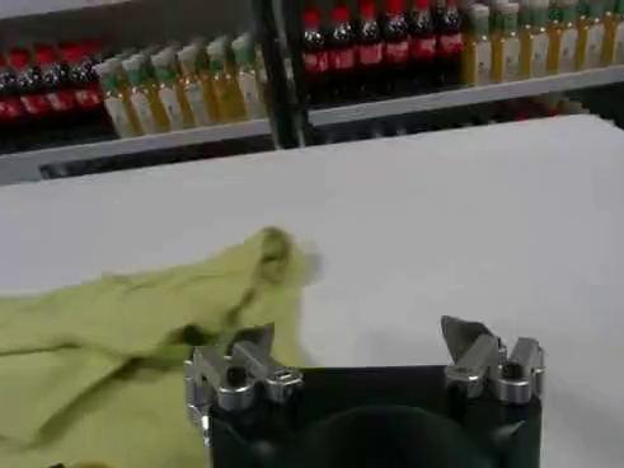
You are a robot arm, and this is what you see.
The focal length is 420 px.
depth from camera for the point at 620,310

26.7 cm

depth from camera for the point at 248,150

139.9 cm

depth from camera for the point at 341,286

34.8 cm

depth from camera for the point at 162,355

30.9 cm

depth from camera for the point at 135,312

34.6 cm

